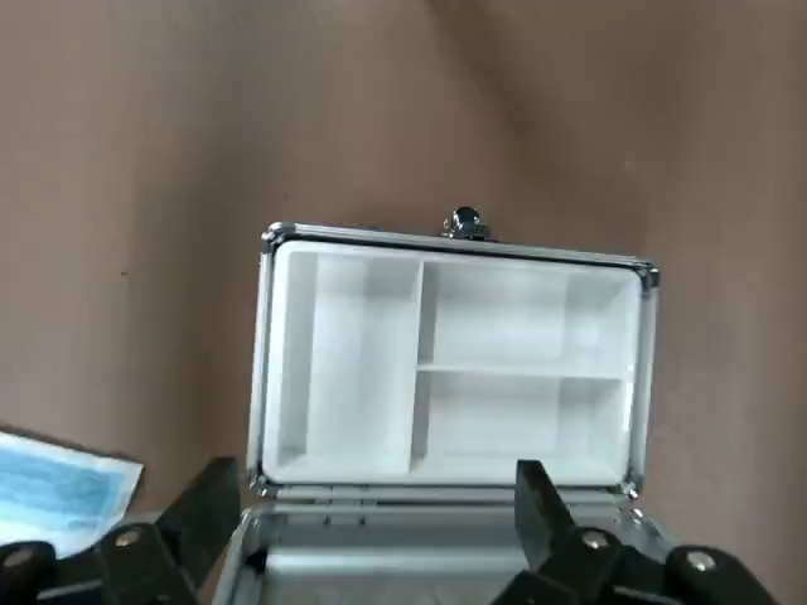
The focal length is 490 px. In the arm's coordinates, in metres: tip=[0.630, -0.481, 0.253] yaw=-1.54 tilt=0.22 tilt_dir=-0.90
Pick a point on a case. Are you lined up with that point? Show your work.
Case: pixel (424, 362)
Going straight down, the gripper lands at: (352, 386)
Error right in the picture ~ 0.048 m
Error up in the picture ~ 0.016 m
Picture right, in the arm's axes = (cos(yaw), sin(yaw)) = (cos(-1.54), sin(-1.54)) = (0.031, -1.000)
Picture up, in the arm's axes = (-sin(yaw), cos(yaw)) = (1.000, 0.031)
Move = error right * picture right + error up * picture up = 0.048 * (0.031, -1.000) + 0.016 * (1.000, 0.031) = (0.017, -0.048) m
New position = tip + move = (0.630, -0.481) + (0.017, -0.048) = (0.647, -0.529) m
Length of the move = sqrt(0.017**2 + (-0.048)**2) = 0.051 m
Lined up (within 0.02 m)? 0.051 >= 0.02, so no
